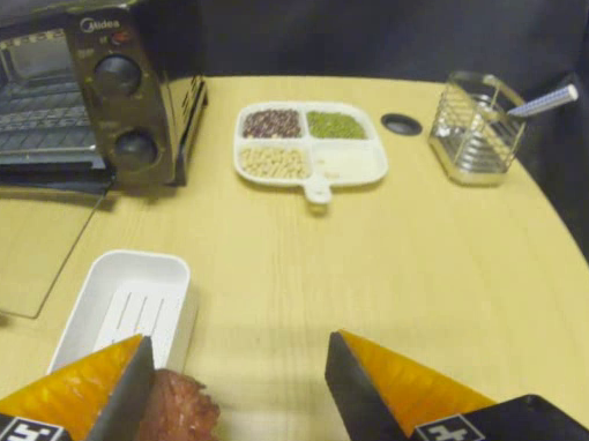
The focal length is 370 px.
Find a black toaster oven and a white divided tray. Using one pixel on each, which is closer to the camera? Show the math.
Black toaster oven: at (50, 102), depth ≈ 43.7 cm
White divided tray: at (348, 159), depth ≈ 36.4 cm
Compare the depths: 36.4 < 43.7
Closer: white divided tray
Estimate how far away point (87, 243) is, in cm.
31.3
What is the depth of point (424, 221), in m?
0.317
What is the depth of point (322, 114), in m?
0.429
